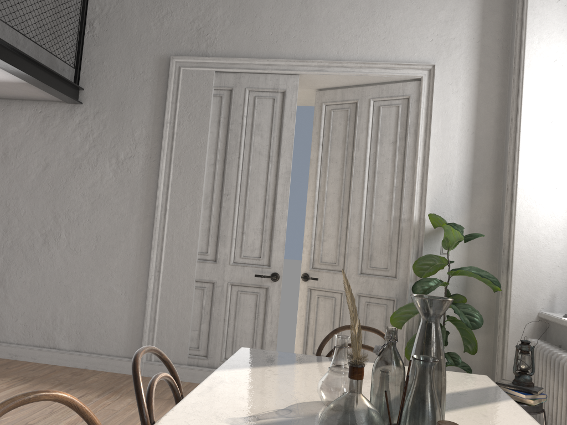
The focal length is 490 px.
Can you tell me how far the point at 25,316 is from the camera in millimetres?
4613

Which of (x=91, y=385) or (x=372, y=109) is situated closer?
(x=91, y=385)

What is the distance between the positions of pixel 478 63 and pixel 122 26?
129 inches

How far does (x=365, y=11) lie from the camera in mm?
4370

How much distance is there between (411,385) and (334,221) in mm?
3459

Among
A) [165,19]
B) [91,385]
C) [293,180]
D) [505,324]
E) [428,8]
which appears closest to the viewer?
[505,324]

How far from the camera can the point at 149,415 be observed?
1.36 m

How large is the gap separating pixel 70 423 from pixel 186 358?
128cm

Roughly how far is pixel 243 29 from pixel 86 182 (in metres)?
2.04

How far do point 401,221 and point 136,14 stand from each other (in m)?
3.14

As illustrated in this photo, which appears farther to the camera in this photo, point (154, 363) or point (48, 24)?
point (48, 24)

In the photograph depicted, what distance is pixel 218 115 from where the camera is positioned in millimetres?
4531

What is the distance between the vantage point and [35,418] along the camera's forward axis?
324cm

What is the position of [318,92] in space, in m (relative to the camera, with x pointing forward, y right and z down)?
(4.79, 0.34, -1.22)

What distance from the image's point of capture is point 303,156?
45.1 metres

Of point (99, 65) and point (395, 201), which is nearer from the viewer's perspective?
point (395, 201)

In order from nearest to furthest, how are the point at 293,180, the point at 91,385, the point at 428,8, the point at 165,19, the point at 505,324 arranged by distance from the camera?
the point at 505,324, the point at 91,385, the point at 428,8, the point at 165,19, the point at 293,180

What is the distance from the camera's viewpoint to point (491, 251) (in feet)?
13.4

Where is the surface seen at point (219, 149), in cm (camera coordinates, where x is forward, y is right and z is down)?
(451, -59, -62)

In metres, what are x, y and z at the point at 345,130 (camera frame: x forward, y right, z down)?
(4.62, 0.59, -0.81)

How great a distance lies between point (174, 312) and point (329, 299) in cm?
142

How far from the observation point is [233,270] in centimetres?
439

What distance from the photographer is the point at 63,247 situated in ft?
15.1
